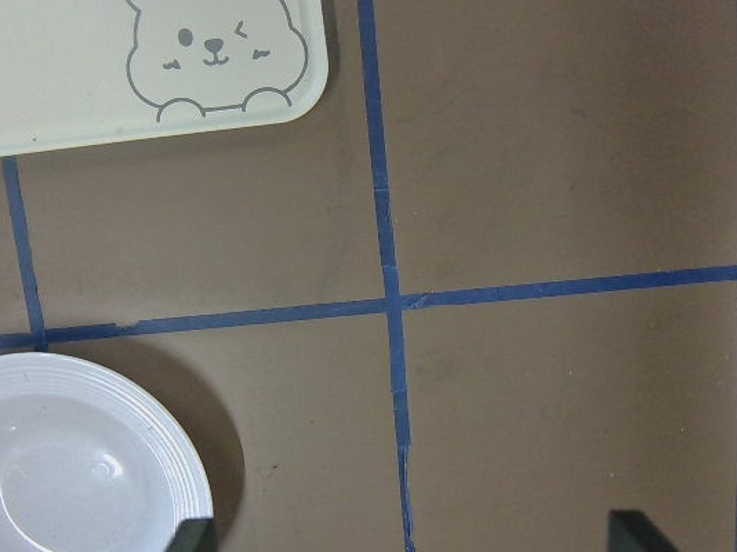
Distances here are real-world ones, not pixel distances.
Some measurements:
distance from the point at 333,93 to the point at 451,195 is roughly 101 mm
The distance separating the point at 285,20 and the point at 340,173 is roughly 101 mm.
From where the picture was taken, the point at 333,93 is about 418 mm away.
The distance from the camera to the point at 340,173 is 425 mm.
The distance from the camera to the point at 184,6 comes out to 409 mm.
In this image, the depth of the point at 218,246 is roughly 433 mm.
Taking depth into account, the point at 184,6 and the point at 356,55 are 113 mm apart.
